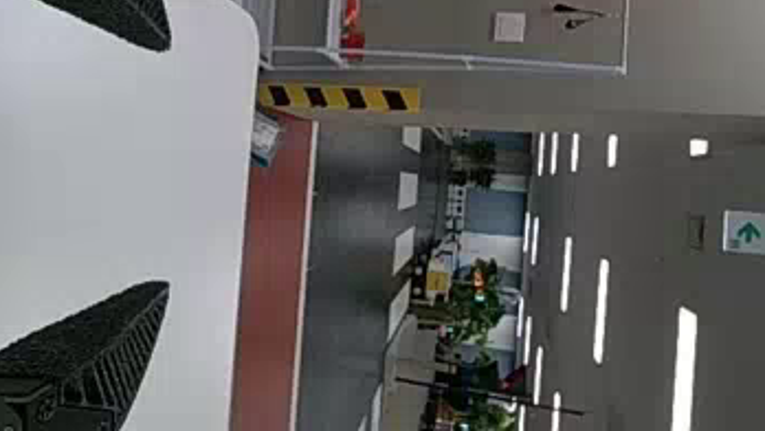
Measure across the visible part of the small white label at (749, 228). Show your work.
Actual size ≈ 22.7 cm
Endpoints: (749, 212), (749, 253)
Apparent size = 253 − 212 = 41 px
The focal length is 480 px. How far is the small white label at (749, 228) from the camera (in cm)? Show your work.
Depth = focal length × actual size / apparent size = 480 × 22.7 / 41 = 265.8 cm
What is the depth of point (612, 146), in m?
5.945
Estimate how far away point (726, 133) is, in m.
2.176
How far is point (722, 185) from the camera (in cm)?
320.7
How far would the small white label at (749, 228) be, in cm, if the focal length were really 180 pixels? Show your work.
Depth = focal length × actual size / apparent size = 180 × 22.7 / 41 = 99.7 cm
